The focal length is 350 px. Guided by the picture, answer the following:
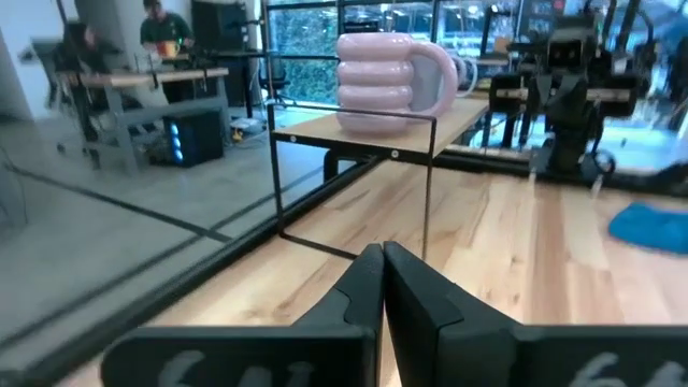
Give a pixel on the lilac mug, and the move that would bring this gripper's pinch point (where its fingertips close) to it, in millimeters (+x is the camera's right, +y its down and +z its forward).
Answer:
[387, 70], offset (32, -154, 261)

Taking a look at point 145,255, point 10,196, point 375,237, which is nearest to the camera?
point 375,237

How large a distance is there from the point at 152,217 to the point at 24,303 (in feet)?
2.884

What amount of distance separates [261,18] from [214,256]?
13.604 feet

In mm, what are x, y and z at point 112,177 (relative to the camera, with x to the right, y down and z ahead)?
(-2106, -175, 3094)

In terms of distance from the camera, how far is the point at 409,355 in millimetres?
76

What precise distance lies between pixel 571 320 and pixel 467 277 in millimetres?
106

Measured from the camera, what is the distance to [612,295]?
0.369 metres

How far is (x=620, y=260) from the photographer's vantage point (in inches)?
16.77

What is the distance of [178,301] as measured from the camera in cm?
36.1

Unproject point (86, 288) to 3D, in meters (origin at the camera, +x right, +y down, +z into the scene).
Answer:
(-1.293, 0.452, 1.709)

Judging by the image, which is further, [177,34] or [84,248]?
[177,34]

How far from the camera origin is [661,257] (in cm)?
43.3

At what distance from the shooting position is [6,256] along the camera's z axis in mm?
1966

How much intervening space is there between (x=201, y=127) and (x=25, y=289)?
1.954 m

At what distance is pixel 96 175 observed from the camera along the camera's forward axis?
3147 mm

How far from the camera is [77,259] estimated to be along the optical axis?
193.4cm

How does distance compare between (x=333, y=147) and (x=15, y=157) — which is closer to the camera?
(x=333, y=147)
